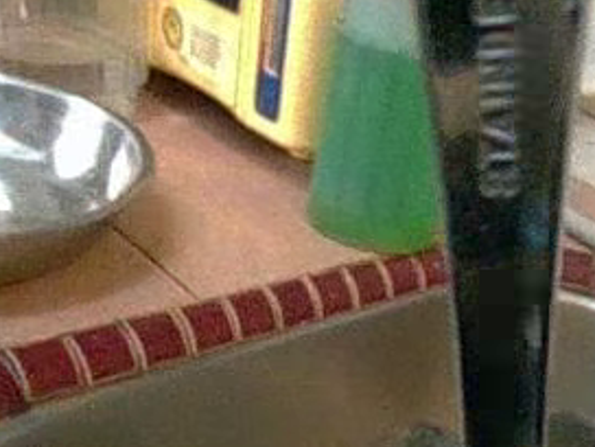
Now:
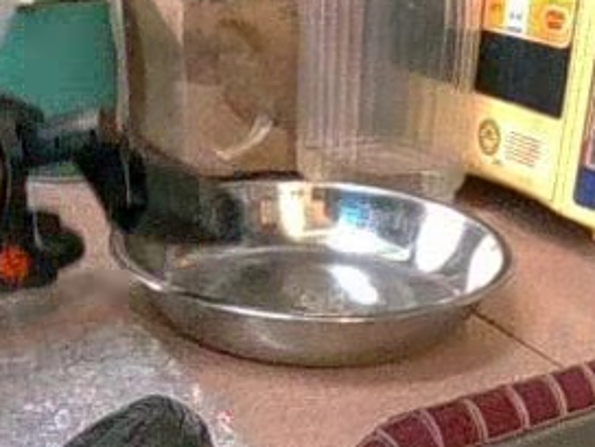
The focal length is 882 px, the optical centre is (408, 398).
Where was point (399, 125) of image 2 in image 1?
[69, 6]
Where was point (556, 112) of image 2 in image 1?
[234, 7]
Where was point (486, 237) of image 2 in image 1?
[126, 143]
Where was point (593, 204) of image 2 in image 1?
[273, 115]
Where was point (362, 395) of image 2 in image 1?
out of view
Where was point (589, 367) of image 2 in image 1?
[230, 300]
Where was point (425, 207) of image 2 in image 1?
[67, 103]
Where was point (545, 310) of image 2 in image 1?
[209, 230]
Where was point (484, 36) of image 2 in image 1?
out of view
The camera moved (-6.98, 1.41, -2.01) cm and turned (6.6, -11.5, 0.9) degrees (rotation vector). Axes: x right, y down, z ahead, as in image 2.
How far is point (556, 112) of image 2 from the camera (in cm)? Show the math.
Same point in image 1: (234, 7)
Lens distortion: small
Without the rotation = (234, 7) rotated by (-6.6, 11.5, -0.9) degrees = (412, 131)
Parallax in x = 412 − 556 = -144 px
Pixels from centre = 412 − 408 = 4 px
Depth = (focal length × move right − pixels from centre × move ahead) ÷ parallax = (882 × (-6.98) − 4 × (-2.01)) ÷ (-144) = (-6156.36 − (-8.04)) ÷ (-144) = -6148.32 ÷ (-144) = 42.7 cm
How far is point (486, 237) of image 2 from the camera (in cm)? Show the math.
Same point in image 1: (126, 143)
Lens distortion: small
Without the rotation = (126, 143) rotated by (-6.6, 11.5, -0.9) degrees = (314, 261)
Parallax in x = 314 − 486 = -172 px
Pixels from centre = 314 − 408 = -94 px
Depth = (focal length × move right − pixels from centre × move ahead) ÷ parallax = (882 × (-6.98) − (-94) × (-2.01)) ÷ (-172) = (-6156.36 − 188.94) ÷ (-172) = -6345.3 ÷ (-172) = 36.9 cm
